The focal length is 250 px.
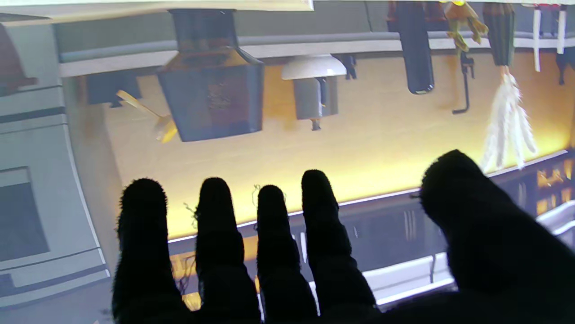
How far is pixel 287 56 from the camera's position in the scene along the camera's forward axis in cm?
52.3

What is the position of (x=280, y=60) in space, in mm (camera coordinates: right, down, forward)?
(-5, -213, 520)

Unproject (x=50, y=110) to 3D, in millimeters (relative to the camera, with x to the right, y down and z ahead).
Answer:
(-422, -91, 437)

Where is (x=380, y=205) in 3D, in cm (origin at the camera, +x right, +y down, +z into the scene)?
(25.5, 11.6, 64.3)

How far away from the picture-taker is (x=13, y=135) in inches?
16.77

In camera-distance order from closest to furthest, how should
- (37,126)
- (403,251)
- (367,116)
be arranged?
(37,126) → (367,116) → (403,251)

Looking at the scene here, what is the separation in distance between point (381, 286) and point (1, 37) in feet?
3.210

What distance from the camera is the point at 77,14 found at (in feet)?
1.437

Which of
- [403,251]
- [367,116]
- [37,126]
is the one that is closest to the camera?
[37,126]

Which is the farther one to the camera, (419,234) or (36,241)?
(419,234)

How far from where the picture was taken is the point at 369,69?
577mm

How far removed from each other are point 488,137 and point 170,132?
0.838 metres

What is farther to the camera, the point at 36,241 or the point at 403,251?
the point at 403,251

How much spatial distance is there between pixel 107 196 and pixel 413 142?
705mm

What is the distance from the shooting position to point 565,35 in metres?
0.807

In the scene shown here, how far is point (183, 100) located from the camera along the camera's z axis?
1.573ft

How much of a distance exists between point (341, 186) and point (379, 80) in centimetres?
27.3

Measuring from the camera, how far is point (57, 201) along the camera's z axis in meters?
0.448

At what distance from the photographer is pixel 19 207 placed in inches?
17.12

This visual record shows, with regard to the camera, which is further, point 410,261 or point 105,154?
point 410,261

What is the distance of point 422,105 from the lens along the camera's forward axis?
2.055 ft

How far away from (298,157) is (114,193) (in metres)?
0.381

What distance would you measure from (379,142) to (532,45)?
2.124ft
